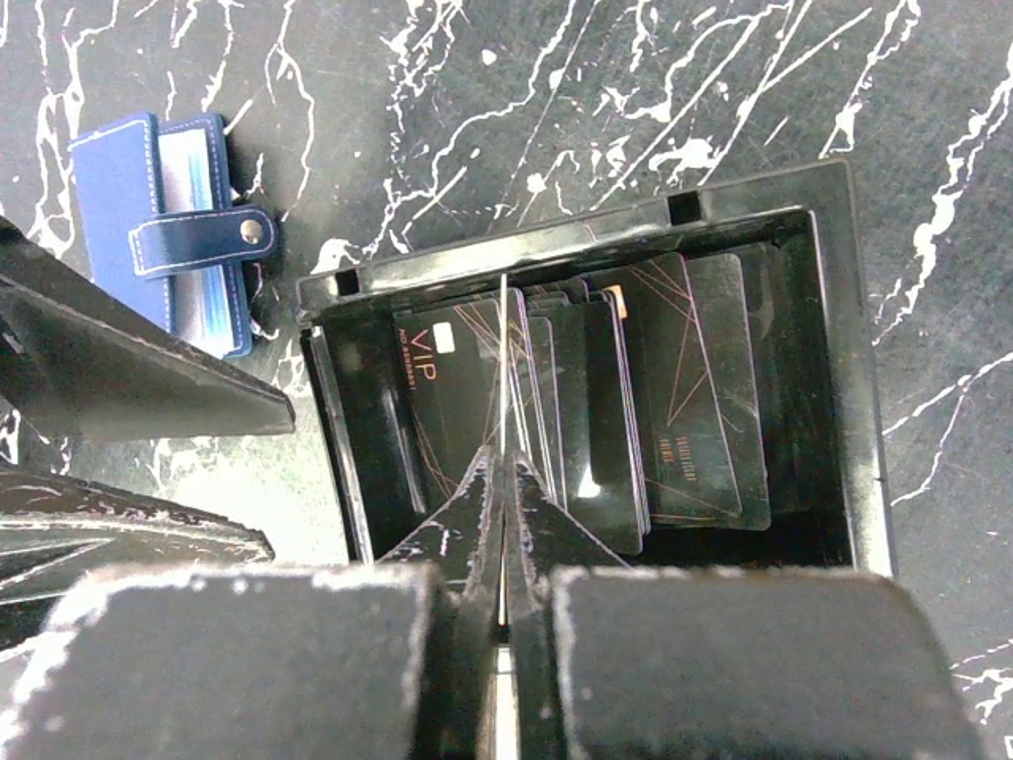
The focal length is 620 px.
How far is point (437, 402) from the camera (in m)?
0.241
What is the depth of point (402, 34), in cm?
23.2
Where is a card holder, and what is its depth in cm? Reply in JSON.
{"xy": [143, 241], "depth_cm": 23.5}
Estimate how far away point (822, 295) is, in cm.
14.0
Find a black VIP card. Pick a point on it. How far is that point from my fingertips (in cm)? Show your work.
Where the fingertips would meet: pixel (505, 467), depth ≈ 14.9 cm
Black VIP card: pixel (684, 447), depth ≈ 20.3 cm
Forward = object depth - fingertip depth = 20.3 - 14.9 = 5.4 cm
Right of the fingertips ≈ 5.8 cm
Down from the fingertips ≈ 0.0 cm
Distance = √(forward² + right² + down²) = √(5.4² + 5.8² + 0.0²) = 7.9 cm
